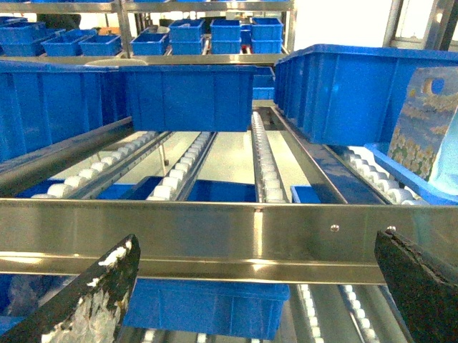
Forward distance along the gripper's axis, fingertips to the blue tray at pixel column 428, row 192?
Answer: Approx. 184 millimeters
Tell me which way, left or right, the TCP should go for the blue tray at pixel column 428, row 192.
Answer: Right
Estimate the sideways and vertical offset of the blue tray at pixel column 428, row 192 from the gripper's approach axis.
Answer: 200 millimeters right / 101 millimeters down
